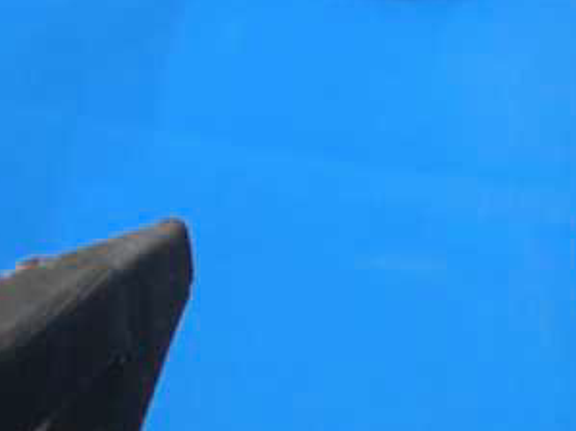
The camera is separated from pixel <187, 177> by 0.584 m.
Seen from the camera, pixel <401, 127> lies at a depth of 0.630 m.
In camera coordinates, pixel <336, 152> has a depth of 0.611 m.
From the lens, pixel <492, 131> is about 0.636 m away.
